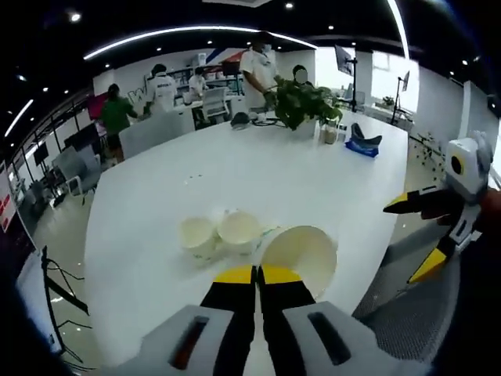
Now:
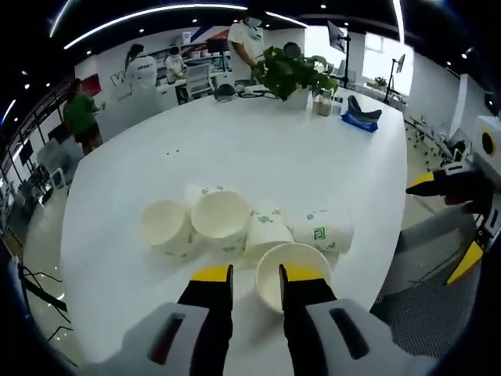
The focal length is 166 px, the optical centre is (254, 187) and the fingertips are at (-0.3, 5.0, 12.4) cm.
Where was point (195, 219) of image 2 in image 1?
[220, 231]
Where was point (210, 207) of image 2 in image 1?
[233, 224]
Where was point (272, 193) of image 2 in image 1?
[281, 214]
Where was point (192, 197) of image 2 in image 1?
[218, 216]
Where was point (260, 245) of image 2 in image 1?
[268, 252]
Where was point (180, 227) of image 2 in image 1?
[208, 237]
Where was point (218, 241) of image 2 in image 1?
[238, 246]
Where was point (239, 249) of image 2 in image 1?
[252, 255]
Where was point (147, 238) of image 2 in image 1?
[182, 243]
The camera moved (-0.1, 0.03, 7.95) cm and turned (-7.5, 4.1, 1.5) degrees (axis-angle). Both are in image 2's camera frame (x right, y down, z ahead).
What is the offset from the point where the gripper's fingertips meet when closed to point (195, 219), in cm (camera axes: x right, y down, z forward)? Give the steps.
In image 1: (220, 231)
Lens distortion: too large to triangulate
Depth ~ 19.1 cm
Right of the camera ~ -7.2 cm
Down from the camera ~ 3.9 cm
From the fingertips = (right, down, depth) - fingertips = (-7.2, 3.9, 19.1) - (-0.3, 5.0, 12.4) = (-6.9, -1.1, 6.7) cm
Between the fingers? no
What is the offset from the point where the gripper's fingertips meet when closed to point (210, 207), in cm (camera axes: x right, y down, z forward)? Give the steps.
In image 1: (233, 224)
Lens distortion: small
Corrected for the turn = (233, 224) rotated by (7.5, -4.1, -1.5) degrees = (222, 203)
Parallax in x = 222 - 210 = 12 px
Pixels from centre = 222 - 254 = -32 px
Depth = (focal length * move right - pixels from centre * move ahead) / parallax = (166 * (-0.1) - (-32) * 7.95) / 12 = (-16.6 - (-254.4)) / 12 = 237.8 / 12 = 19.8 cm
Right of the camera ~ -5.4 cm
Down from the camera ~ 2.5 cm
From the fingertips = (right, down, depth) - fingertips = (-5.4, 2.5, 19.8) - (-0.3, 5.0, 12.4) = (-5.1, -2.5, 7.4) cm
Between the fingers? no
